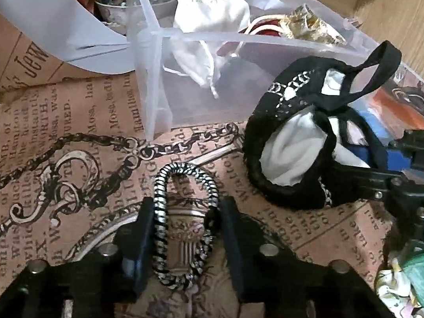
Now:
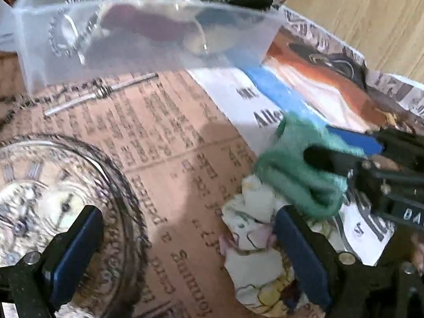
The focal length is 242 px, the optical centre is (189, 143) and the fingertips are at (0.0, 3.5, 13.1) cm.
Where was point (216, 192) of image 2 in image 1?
[367, 259]
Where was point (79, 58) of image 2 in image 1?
[213, 97]
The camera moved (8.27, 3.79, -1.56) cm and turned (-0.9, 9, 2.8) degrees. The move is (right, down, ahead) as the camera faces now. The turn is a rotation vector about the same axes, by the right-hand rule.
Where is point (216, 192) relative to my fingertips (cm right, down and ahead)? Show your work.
Match in image 1: (367, 259)
Lens distortion: too large to triangulate
Depth by eye ≈ 14.5 cm
Right of the camera = (x − centre x) × depth ÷ focal length = (216 − 189) × 14.5 ÷ 242 = 1.6 cm
Down from the camera = (y − centre y) × depth ÷ focal length = (192 − 143) × 14.5 ÷ 242 = 2.9 cm
Offset = (right, down, depth) − fingertips = (1.6, 2.9, 14.5) − (0.0, 3.5, 13.1) = (1.6, -0.6, 1.4) cm
Between the fingers? no
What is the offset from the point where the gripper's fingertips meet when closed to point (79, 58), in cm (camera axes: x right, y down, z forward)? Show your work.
Match in image 1: (213, 97)
Lens distortion: too large to triangulate
Depth by eye ≈ 17.1 cm
Right of the camera ≈ -8.8 cm
Down from the camera ≈ -6.8 cm
Offset = (right, down, depth) − fingertips = (-8.8, -6.8, 17.1) − (0.0, 3.5, 13.1) = (-8.8, -10.3, 4.0) cm
Between the fingers? no
